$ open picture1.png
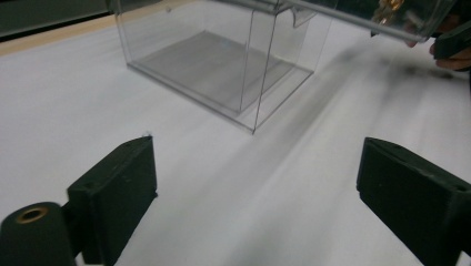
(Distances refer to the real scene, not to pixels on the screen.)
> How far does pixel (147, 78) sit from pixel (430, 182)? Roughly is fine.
0.28 metres
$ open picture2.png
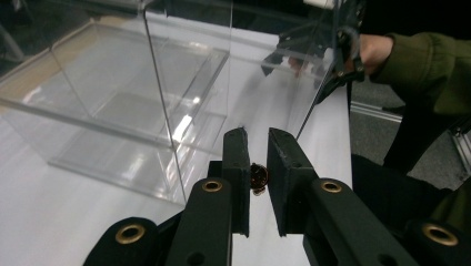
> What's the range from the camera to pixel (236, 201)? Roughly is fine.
0.08 metres
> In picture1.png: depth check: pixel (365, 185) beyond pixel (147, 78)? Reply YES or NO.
NO
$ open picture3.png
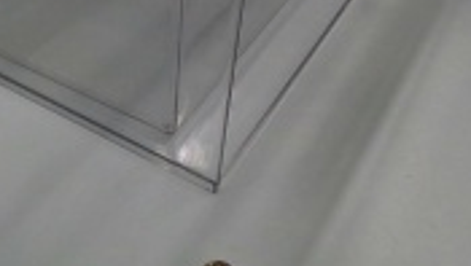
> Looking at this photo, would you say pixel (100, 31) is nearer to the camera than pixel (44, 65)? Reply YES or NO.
YES
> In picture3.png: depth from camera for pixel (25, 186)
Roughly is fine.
0.20 metres
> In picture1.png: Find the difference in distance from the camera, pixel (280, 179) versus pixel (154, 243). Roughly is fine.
0.04 metres
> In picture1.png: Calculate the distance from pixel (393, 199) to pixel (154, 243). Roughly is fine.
0.14 metres
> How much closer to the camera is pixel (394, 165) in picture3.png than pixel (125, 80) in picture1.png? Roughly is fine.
0.05 metres
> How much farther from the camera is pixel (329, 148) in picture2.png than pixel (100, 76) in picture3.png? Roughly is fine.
0.12 metres
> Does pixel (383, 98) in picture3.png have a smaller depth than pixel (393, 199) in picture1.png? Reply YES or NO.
NO
